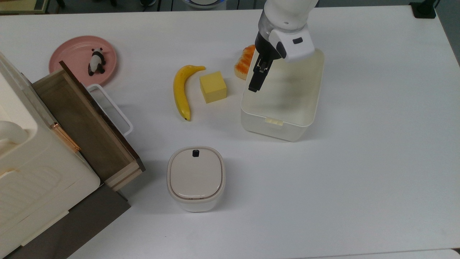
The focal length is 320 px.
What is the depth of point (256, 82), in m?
0.74
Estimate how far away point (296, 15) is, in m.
0.58
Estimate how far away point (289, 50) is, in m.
0.61
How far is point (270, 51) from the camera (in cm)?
67.6
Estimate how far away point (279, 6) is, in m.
0.57
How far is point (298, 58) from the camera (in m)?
0.62
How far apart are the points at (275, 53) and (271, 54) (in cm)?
0.9
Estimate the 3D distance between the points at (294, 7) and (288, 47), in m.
0.08
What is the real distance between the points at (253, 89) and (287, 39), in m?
0.19
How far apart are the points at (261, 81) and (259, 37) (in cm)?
9.8
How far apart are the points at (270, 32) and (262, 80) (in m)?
0.12
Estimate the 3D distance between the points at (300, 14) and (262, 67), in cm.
15.6
